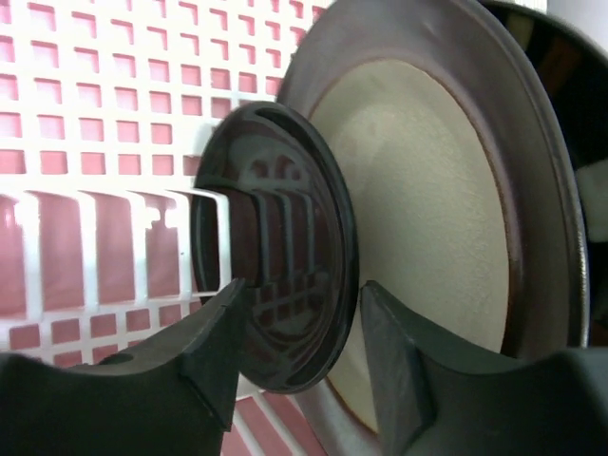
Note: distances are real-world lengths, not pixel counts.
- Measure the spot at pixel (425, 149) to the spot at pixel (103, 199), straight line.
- around 15.9 cm
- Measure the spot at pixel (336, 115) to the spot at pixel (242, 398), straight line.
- around 19.7 cm
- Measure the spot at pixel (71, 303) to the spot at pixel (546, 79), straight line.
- around 22.6 cm
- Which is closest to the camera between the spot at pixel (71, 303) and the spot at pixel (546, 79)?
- the spot at pixel (546, 79)
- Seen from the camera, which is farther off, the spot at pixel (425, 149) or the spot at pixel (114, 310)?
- the spot at pixel (114, 310)
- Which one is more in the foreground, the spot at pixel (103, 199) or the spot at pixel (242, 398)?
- the spot at pixel (103, 199)
